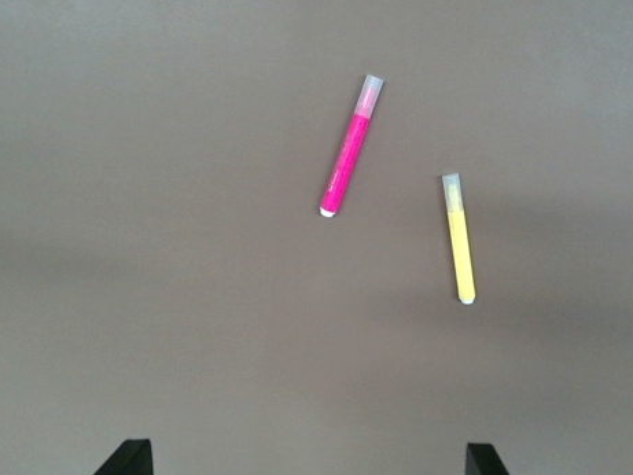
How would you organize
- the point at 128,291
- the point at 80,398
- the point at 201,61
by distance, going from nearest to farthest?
the point at 201,61, the point at 128,291, the point at 80,398

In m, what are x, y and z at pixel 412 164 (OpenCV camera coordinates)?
(0.091, -0.069, 0.498)

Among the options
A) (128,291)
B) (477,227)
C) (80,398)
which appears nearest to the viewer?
(477,227)

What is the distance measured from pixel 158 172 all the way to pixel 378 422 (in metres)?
0.350

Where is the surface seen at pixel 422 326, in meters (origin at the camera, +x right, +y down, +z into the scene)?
(0.110, 0.092, 0.545)

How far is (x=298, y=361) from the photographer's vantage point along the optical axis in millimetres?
562

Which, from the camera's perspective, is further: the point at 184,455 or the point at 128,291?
the point at 184,455

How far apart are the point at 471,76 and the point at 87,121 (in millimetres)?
349

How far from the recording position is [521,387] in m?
0.563

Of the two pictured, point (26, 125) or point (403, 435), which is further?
point (403, 435)

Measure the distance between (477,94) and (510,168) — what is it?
0.251 ft

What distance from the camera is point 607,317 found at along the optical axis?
0.535m

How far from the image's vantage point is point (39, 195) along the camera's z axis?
52.0cm

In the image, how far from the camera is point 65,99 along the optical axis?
1.618ft

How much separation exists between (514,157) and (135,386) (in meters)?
0.456

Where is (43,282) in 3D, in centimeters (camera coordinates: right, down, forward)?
(-27.3, 4.5, 54.6)

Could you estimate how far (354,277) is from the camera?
53.3 cm

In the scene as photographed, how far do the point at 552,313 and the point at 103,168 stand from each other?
467 millimetres

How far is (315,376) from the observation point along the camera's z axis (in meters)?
0.567

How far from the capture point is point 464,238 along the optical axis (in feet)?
1.662

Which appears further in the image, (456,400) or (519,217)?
(456,400)

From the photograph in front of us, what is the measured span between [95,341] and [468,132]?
1.414 ft

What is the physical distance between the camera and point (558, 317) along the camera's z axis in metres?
0.537
